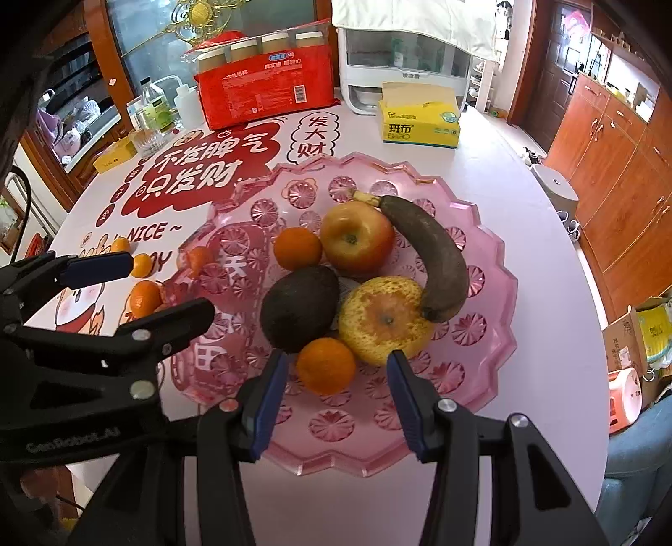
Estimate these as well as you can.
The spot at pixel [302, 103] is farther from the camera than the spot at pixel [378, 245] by 9.2 inches.
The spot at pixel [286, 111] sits 17.3 inches from the camera.
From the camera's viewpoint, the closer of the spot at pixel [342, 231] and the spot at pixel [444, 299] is the spot at pixel [444, 299].
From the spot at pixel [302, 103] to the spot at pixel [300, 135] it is 4.8 inches.
